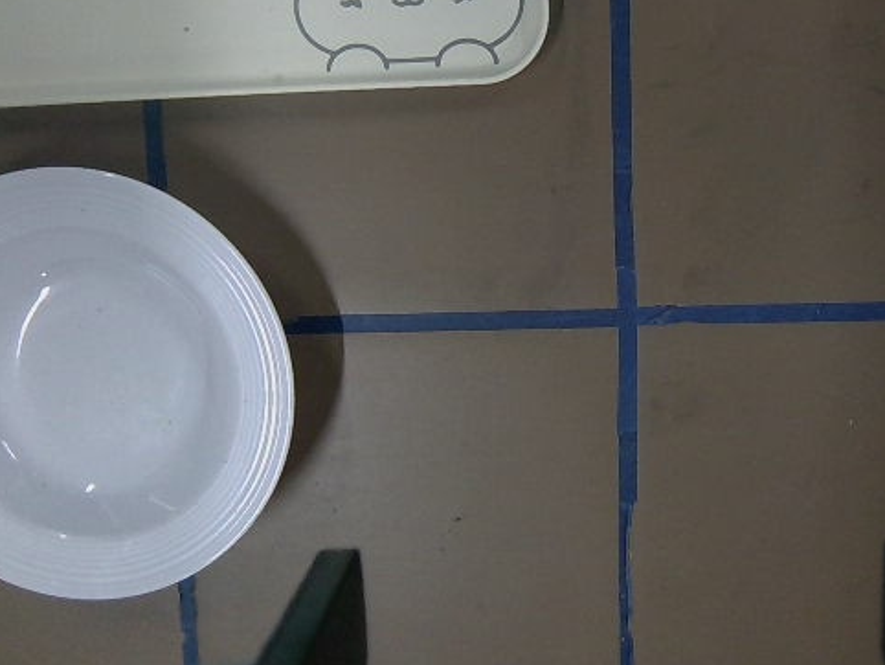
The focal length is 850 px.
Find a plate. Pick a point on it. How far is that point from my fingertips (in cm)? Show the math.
Where the fingertips would meet: at (619, 568), depth ≈ 16.0 cm
Plate: at (129, 379), depth ≈ 45.0 cm
Forward = object depth - fingertip depth = 45.0 - 16.0 = 29.0 cm
Right of the fingertips ≈ -24.0 cm
Down from the fingertips ≈ 0.9 cm
Distance = sqrt(forward^2 + right^2 + down^2) = sqrt(29.0^2 + (-24.0)^2 + 0.9^2) = 37.7 cm
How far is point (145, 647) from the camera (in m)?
0.474
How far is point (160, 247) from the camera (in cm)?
42.1
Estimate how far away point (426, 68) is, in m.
0.432
